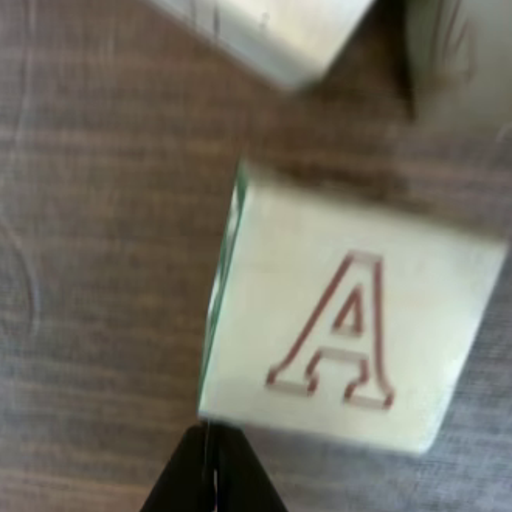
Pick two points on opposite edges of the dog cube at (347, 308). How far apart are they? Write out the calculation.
Physical size ≈ 2.9 cm
Opposite edges: (315, 433), (375, 202)
Size in pixels = √((375 − 315)² + (433 − 202)²) = 239 px
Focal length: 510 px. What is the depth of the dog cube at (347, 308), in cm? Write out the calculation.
Depth = focal length × physical size ÷ size in pixels = 510 × 2.9 ÷ 239 = 6.2 cm
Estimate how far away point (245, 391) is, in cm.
6.1
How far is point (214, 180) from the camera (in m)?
0.083
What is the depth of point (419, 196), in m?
0.084
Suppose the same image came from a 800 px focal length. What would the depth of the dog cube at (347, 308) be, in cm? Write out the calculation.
Depth = focal length × physical size ÷ size in pixels = 800 × 2.9 ÷ 239 = 9.7 cm
